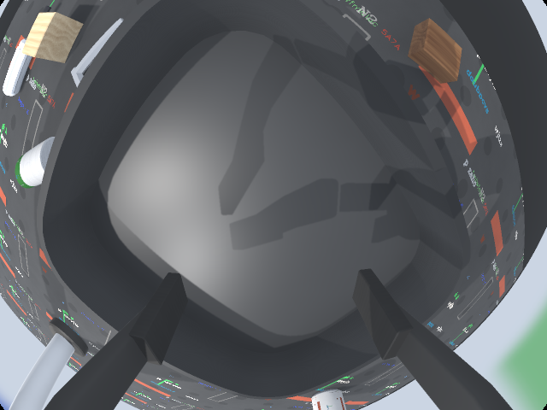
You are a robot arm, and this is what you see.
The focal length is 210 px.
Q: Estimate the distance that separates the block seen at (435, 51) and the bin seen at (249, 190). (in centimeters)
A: About 15.8 cm.
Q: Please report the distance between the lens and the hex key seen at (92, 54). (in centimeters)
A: About 8.3 cm from the camera.
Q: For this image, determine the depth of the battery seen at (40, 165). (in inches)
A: The camera is 3.2 in from the battery seen at (40, 165).
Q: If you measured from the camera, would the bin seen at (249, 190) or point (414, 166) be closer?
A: Point (414, 166) sits closer.
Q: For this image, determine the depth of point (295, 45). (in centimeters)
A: That's 8.7 cm.
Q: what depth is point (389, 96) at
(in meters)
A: Depth: 0.064 m.
